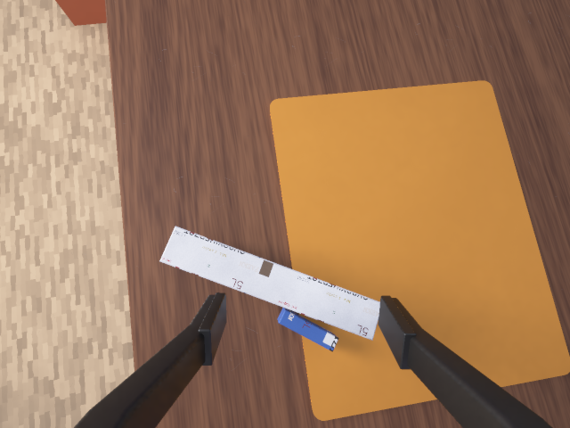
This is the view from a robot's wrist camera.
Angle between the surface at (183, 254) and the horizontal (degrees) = 0
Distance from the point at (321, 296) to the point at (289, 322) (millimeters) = 76
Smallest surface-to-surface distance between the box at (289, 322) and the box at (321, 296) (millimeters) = 7
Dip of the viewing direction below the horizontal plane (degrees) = 78
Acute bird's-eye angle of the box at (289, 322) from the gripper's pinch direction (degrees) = 26
